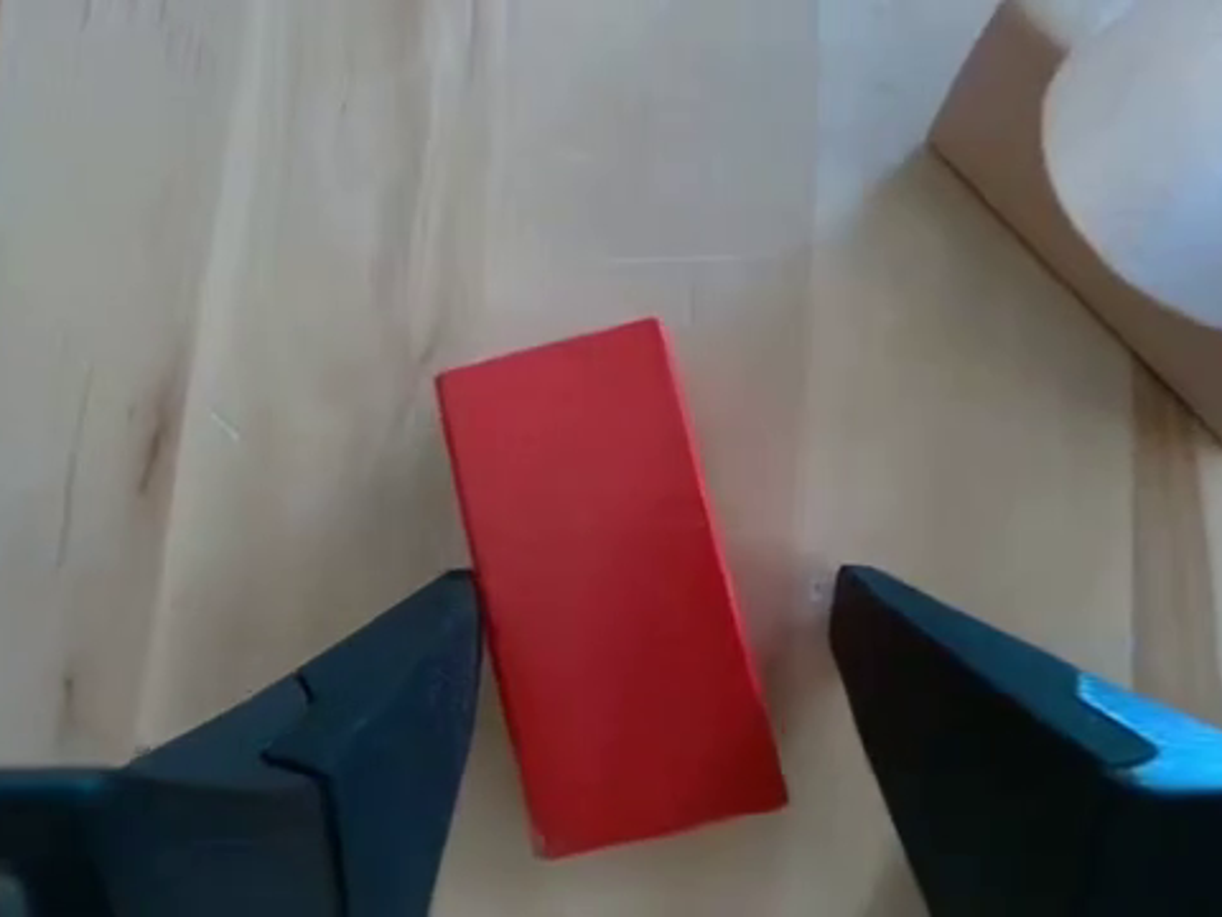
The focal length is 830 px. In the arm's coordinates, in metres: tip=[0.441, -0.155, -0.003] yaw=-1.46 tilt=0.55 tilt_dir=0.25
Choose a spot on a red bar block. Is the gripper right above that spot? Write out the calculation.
Red bar block: pixel (604, 612)
Going straight down, the gripper lands at: (672, 602)
Error right in the picture ≈ -0.008 m
Error up in the picture ≈ -0.001 m
Picture right, in the arm's axes = (cos(yaw), sin(yaw)) = (cos(-1.46), sin(-1.46)) = (0.111, -0.994)
Picture up, in the arm's axes = (-sin(yaw), cos(yaw)) = (0.994, 0.111)
Move = error right × picture right + error up × picture up = -0.008 × (0.111, -0.994) + (-0.001) × (0.994, 0.111) = (-0.002, 0.008) m
New position = tip + move = (0.441, -0.155) + (-0.002, 0.008) = (0.439, -0.147) m
Length of the move = √((-0.002)² + 0.008²) = 0.008 m
Lined up (within 0.02 m)? 0.008 < 0.02, so yes
